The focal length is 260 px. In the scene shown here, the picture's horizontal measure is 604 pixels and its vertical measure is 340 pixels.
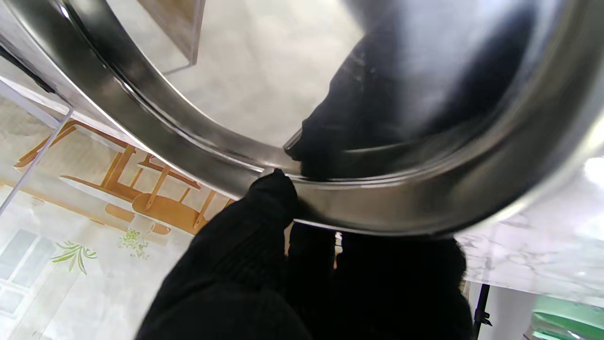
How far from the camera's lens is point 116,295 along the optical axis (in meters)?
0.541

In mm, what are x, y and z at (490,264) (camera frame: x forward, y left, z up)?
(243, -184, -79)

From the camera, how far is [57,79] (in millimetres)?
239

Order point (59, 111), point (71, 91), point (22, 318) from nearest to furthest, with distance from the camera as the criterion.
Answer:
point (71, 91) → point (59, 111) → point (22, 318)

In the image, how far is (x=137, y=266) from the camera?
0.568 m

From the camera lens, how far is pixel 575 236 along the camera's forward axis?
13.4 cm

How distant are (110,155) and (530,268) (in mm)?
768

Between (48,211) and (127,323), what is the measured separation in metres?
0.292

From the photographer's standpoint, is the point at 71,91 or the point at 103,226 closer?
the point at 71,91

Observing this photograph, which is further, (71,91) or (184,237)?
(184,237)

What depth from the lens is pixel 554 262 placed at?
0.177 meters

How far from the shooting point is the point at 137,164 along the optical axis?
0.629 metres

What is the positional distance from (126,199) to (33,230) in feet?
0.575

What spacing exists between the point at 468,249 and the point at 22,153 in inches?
32.95

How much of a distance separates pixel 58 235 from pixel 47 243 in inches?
0.88

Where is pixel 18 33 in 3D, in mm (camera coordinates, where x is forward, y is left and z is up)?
(174, 193, 103)

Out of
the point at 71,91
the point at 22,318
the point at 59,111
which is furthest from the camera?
the point at 22,318

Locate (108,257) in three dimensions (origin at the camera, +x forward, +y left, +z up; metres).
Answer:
(0.555, 0.409, -0.165)

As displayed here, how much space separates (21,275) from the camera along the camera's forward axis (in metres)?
0.499

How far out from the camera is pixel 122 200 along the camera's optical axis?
1.952 ft

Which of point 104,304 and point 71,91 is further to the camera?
point 104,304

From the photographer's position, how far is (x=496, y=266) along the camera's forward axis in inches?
9.48

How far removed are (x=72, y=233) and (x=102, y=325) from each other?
0.202 meters
